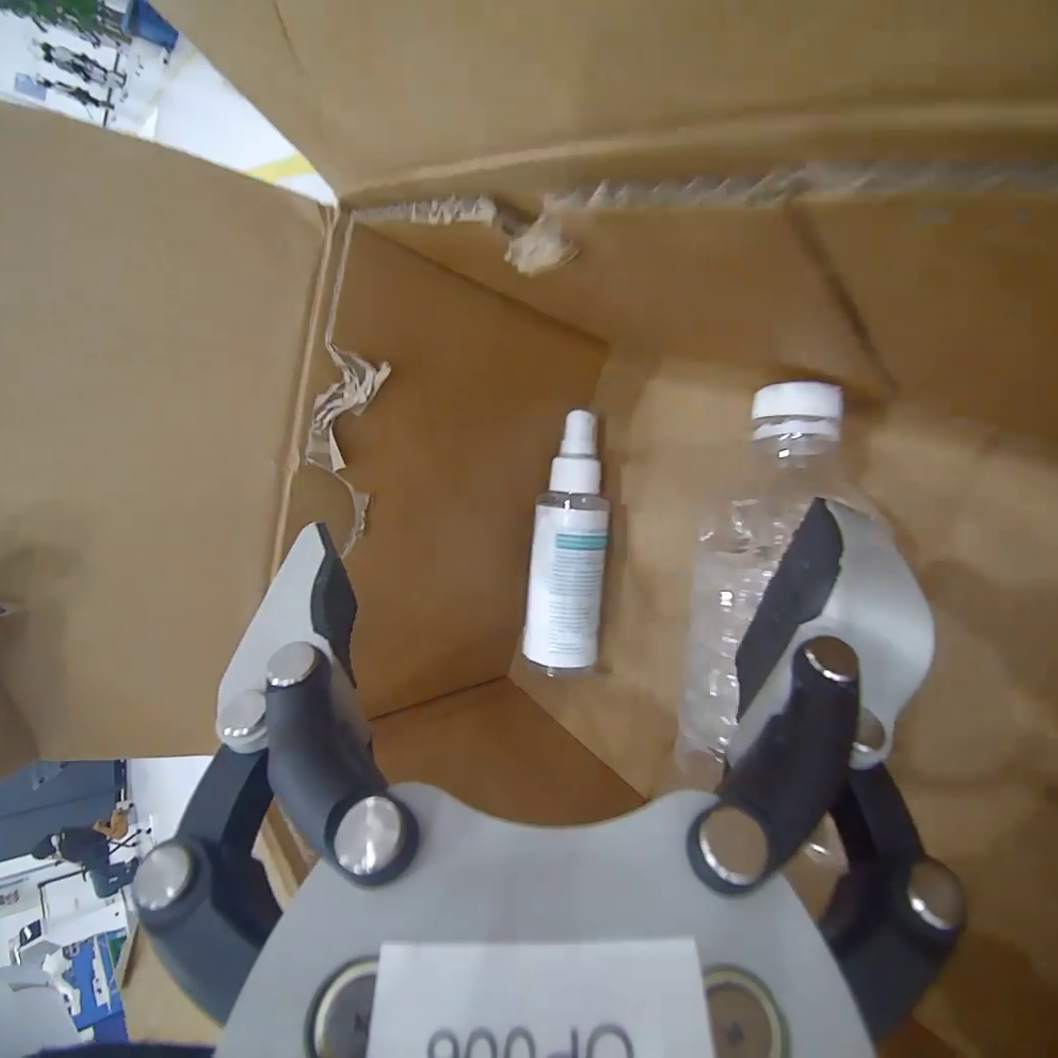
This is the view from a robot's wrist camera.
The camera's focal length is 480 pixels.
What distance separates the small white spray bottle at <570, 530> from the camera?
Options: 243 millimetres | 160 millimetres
243 millimetres
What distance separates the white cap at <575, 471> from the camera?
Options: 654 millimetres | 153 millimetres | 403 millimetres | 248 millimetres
248 millimetres
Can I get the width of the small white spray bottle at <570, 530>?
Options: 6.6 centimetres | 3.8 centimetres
3.8 centimetres
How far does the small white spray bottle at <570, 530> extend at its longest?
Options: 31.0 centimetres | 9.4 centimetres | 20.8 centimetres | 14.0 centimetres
14.0 centimetres
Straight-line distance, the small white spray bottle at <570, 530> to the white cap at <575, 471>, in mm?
30 millimetres
